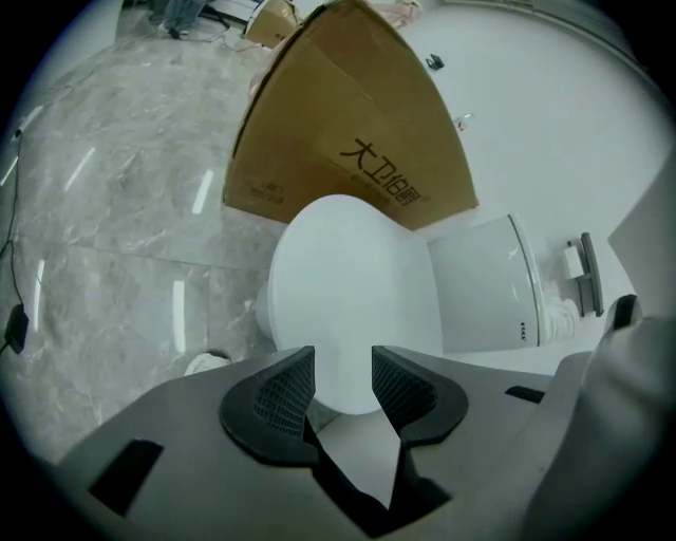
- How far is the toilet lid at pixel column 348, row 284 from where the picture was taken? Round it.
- 21 cm
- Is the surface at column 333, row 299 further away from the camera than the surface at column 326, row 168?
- nope
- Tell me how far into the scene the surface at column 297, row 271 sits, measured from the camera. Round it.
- 17 cm
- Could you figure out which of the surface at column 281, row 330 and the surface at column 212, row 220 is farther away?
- the surface at column 212, row 220
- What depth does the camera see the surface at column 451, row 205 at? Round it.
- 56 cm
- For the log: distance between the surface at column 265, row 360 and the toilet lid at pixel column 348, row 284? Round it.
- 15 cm
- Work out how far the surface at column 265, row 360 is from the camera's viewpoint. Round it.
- 7 cm
